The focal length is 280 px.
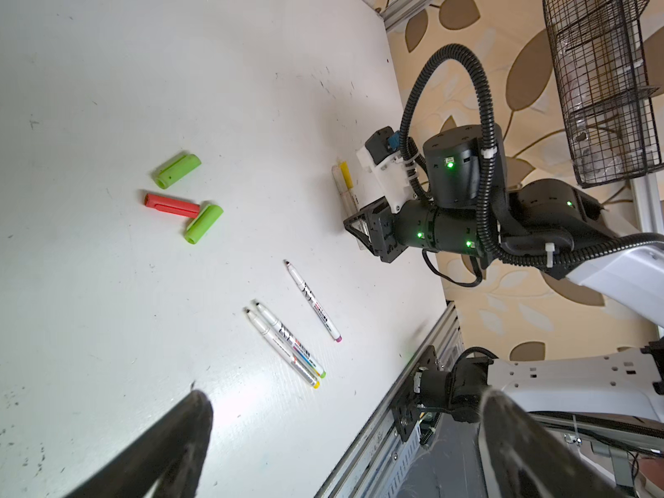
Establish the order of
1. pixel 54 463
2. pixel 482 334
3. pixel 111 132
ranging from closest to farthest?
1. pixel 54 463
2. pixel 111 132
3. pixel 482 334

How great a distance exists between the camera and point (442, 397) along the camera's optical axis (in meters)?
0.464

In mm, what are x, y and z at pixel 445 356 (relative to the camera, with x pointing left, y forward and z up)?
(-268, 638, -237)

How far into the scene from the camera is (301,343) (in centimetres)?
33.1

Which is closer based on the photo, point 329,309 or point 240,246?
point 240,246

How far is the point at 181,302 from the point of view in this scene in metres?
0.243

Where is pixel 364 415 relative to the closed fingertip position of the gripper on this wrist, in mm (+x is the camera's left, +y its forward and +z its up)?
(-42, 302, -174)

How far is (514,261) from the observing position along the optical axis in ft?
0.879

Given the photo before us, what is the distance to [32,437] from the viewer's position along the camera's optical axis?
174 mm

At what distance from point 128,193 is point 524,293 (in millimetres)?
757

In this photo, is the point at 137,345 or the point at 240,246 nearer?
the point at 137,345

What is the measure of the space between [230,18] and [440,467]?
76.7 cm

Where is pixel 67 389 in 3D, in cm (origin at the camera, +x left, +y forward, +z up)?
(16.8, 18.7, -8.3)

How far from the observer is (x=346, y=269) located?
413 millimetres

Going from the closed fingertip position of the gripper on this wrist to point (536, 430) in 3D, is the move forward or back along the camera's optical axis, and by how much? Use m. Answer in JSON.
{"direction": "back", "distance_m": 0.023}

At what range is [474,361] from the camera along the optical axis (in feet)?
1.526

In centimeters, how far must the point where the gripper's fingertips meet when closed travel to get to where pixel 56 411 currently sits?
20.1

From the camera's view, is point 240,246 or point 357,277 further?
point 357,277

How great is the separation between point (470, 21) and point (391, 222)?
1.826ft

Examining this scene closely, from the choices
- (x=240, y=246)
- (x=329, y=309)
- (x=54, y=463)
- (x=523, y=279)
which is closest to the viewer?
(x=54, y=463)

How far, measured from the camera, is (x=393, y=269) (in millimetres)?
518

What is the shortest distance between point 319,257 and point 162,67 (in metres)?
0.243

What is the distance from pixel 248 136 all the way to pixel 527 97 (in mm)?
598

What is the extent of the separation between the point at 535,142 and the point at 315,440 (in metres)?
0.671

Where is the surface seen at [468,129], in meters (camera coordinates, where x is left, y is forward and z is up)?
(-0.134, 0.264, 0.109)

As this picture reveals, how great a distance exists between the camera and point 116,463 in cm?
6.7

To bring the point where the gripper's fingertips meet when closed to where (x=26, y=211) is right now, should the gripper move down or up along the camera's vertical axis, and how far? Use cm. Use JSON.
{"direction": "up", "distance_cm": 7.2}
